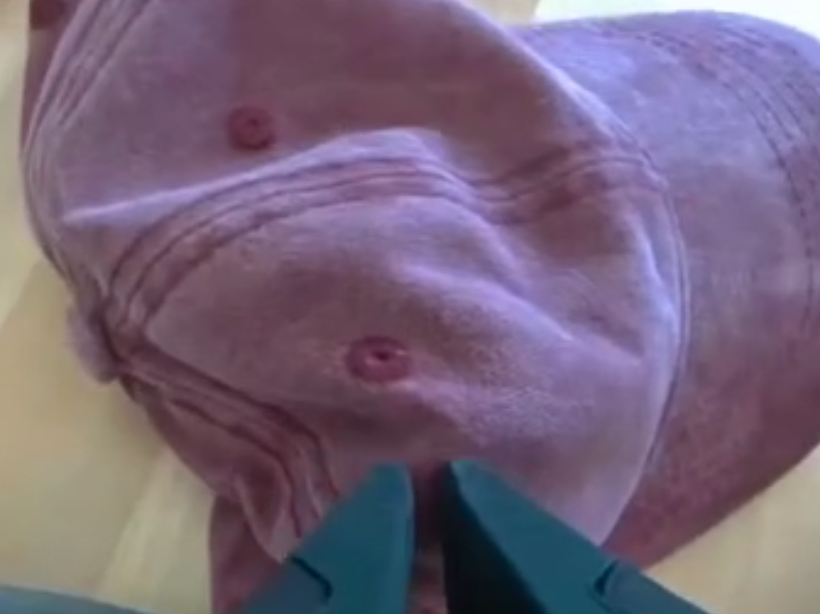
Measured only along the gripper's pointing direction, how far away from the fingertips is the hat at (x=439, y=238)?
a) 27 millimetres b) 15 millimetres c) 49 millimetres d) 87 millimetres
a) 27 millimetres

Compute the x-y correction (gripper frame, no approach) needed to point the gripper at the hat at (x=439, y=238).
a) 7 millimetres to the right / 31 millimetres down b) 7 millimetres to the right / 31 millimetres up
b) 7 millimetres to the right / 31 millimetres up

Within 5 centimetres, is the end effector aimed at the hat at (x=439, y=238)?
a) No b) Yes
b) Yes

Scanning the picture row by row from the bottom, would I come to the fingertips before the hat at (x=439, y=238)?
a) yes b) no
a) yes

